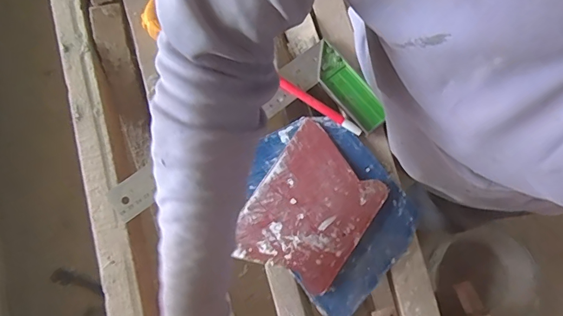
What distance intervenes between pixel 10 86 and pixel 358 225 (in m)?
1.172

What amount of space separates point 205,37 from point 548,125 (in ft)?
0.710

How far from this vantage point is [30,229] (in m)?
1.222

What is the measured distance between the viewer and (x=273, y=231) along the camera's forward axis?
17.89 inches

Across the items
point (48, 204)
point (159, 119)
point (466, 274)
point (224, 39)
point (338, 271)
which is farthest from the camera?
point (48, 204)

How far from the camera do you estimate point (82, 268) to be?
1.253 m

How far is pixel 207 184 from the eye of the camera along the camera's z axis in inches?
11.64

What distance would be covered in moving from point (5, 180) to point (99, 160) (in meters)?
0.949

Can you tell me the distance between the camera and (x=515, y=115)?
260 millimetres

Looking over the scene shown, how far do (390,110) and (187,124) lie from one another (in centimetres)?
20.4

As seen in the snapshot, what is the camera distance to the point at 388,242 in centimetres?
44.9

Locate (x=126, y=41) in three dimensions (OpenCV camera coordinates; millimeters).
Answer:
(-194, -146, 527)

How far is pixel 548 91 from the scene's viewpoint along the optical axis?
226 mm

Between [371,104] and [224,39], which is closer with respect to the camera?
[224,39]

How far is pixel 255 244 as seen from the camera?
0.453m

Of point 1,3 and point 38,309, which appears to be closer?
point 38,309

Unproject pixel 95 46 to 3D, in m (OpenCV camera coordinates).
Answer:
(-0.226, -0.135, 0.511)

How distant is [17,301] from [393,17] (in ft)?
4.184

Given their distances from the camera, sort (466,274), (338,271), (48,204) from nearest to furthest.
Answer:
(338,271), (466,274), (48,204)

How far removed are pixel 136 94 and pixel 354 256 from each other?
0.343 metres

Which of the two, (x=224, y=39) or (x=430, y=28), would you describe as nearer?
(x=430, y=28)

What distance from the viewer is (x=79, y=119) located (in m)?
0.487

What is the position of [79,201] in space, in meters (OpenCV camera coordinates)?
(-0.633, 0.136, 1.316)
